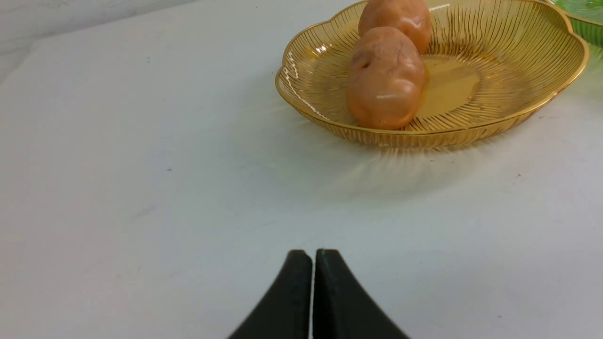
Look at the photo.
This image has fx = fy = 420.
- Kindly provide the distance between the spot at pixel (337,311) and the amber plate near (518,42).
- Best guess: 372 mm.
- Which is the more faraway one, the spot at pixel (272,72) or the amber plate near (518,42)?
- The more distant is the spot at pixel (272,72).
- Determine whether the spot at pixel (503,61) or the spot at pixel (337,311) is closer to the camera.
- That would be the spot at pixel (337,311).
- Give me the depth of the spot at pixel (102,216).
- Estimated at 343 mm.
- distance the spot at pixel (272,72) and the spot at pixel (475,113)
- Straight line: 223 mm.
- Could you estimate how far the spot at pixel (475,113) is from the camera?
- Estimated at 349 mm.
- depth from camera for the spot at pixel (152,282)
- I'd say 285 mm.
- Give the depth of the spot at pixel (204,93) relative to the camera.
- About 462 mm from the camera.
